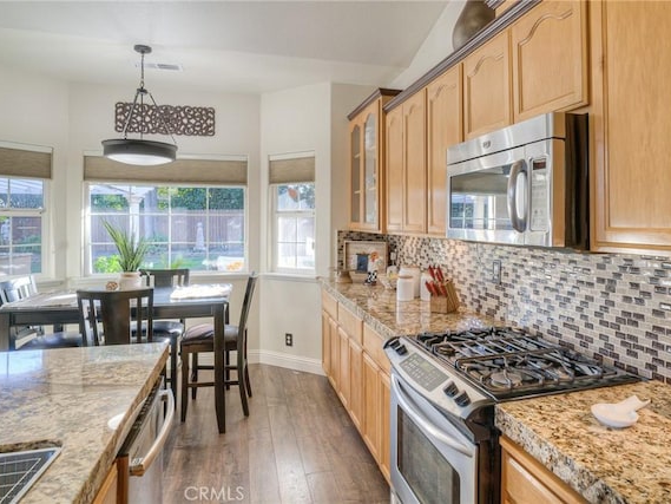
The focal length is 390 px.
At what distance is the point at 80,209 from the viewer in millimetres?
3940

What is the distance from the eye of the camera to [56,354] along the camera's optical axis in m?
1.47

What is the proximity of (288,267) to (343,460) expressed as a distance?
85.0 inches

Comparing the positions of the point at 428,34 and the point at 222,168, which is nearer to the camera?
the point at 428,34

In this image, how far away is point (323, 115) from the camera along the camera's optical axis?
12.6 ft

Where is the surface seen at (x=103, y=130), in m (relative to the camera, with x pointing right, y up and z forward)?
(-2.33, 1.22, 3.94)

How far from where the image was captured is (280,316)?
4122 mm

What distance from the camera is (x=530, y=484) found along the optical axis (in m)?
1.02

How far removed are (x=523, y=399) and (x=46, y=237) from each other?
172 inches

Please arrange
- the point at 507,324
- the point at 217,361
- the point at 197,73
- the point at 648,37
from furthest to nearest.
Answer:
the point at 197,73 > the point at 217,361 > the point at 507,324 > the point at 648,37

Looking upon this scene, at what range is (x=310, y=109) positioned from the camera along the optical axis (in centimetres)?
392

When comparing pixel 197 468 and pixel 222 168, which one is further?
pixel 222 168

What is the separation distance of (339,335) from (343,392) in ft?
1.35

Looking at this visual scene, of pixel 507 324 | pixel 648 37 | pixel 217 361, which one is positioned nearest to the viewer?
pixel 648 37

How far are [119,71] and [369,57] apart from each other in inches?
89.8

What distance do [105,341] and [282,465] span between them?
52.3 inches

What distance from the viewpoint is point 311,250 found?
13.2 feet

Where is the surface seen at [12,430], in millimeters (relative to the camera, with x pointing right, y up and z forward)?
(-739, -407, 897)

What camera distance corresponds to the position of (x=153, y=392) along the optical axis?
1.33 metres

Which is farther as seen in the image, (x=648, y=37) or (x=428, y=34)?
(x=428, y=34)

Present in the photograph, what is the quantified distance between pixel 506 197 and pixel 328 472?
182 centimetres

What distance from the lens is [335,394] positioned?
3.38m

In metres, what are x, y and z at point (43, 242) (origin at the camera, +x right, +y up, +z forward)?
(-2.86, 0.09, 3.83)
